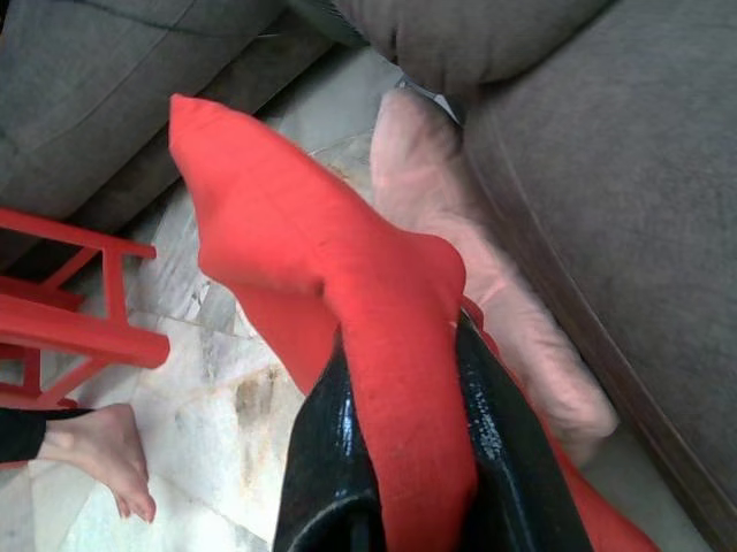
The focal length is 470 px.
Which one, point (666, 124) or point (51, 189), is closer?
point (666, 124)

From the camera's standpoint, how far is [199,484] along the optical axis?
0.860m

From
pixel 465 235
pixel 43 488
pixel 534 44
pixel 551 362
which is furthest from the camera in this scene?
pixel 43 488

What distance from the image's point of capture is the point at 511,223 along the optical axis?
12.83 inches

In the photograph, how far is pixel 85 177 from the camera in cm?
92.9

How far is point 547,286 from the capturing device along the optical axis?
1.038ft

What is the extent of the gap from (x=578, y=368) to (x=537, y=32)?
0.710ft

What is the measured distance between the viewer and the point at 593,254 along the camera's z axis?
0.841 ft

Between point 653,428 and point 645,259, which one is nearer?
point 645,259

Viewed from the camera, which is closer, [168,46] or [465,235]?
[465,235]

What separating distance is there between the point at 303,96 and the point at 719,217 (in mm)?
954

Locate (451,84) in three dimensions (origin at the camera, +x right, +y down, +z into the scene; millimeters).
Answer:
(51, -111, 277)

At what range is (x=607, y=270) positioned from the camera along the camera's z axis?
0.250 metres

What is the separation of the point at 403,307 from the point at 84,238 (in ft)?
3.673

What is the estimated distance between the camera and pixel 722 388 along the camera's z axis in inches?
8.14

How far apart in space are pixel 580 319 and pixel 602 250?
0.056m

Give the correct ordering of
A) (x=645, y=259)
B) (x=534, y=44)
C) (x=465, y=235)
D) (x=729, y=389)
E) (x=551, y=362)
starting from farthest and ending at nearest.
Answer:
1. (x=465, y=235)
2. (x=551, y=362)
3. (x=534, y=44)
4. (x=645, y=259)
5. (x=729, y=389)

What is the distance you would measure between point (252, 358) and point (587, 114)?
76.1 cm

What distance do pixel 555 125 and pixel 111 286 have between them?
97.7 cm

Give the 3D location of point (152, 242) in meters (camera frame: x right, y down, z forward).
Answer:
(-0.533, -0.069, 1.160)

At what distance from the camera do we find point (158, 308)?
3.514ft

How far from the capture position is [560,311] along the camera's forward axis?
0.315 metres

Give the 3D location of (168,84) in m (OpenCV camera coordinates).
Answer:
(-0.354, -0.332, 0.832)
